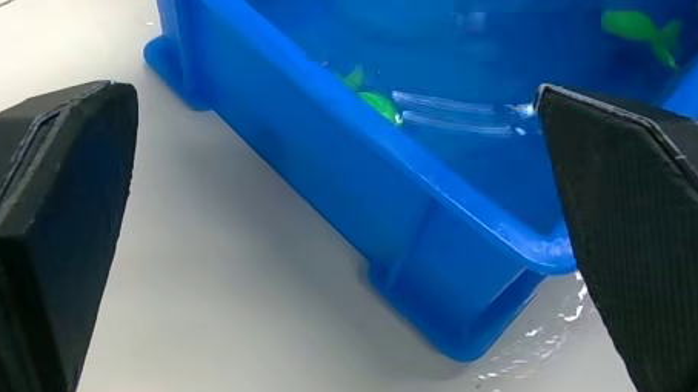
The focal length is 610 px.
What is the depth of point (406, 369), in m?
0.206
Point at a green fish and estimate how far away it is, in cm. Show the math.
Position in the image: (624, 23)
Opposite edges: (602, 26), (678, 45)
Size in the image = √((678 − 602)² + (45 − 26)²) = 78 px
Real size ≈ 3.7 cm
Distance = focal length × real size ÷ size in the image = 610 × 3.7 ÷ 78 = 28.9 cm
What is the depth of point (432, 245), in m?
0.183
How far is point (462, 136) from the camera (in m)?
0.256
